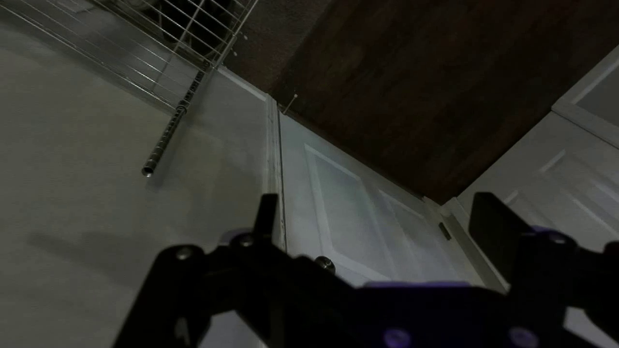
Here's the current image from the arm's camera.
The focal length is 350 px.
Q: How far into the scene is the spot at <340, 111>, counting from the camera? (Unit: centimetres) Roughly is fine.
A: About 156 cm.
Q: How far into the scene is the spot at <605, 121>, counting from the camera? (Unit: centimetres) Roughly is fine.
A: About 146 cm.
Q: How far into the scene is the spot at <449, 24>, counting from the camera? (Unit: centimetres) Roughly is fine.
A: About 142 cm.
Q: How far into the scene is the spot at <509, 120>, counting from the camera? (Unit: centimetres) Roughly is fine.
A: About 168 cm.
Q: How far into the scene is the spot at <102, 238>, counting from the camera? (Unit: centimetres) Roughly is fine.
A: About 54 cm.
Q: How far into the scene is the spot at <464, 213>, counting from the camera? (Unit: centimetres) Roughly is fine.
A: About 181 cm.
